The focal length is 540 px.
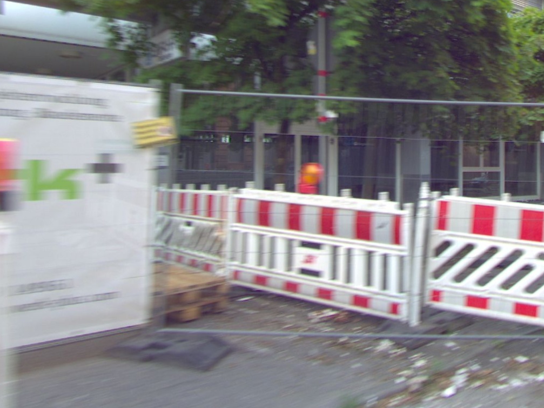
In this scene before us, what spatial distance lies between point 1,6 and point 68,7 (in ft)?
14.1

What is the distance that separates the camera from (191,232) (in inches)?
267

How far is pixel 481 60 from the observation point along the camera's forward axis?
237 inches

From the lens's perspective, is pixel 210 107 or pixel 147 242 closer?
pixel 210 107

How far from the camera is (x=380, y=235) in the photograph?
7.00 m

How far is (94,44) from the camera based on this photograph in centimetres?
1071

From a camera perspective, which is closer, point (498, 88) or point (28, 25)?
point (498, 88)

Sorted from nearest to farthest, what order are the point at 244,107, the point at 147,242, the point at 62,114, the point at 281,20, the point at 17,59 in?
1. the point at 62,114
2. the point at 281,20
3. the point at 244,107
4. the point at 147,242
5. the point at 17,59

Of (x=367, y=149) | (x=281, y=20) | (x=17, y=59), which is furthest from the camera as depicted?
(x=367, y=149)

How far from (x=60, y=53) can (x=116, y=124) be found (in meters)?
8.53

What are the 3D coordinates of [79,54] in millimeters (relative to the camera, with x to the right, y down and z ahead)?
(-4064, -3115, 12060)

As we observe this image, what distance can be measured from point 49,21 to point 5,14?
2.23 feet

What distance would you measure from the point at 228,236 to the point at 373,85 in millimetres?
2455

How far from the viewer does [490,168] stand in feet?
56.7

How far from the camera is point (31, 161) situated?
150 inches

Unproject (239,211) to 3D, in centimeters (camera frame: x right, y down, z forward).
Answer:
(-31, 7, 565)

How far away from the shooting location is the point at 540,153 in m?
18.6

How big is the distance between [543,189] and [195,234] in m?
16.3

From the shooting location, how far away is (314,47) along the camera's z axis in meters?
5.88

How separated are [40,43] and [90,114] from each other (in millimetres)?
8149

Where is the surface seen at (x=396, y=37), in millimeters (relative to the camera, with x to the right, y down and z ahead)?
(1802, -2308, 7420)

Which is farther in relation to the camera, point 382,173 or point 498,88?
point 382,173

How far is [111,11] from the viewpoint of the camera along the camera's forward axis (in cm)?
577
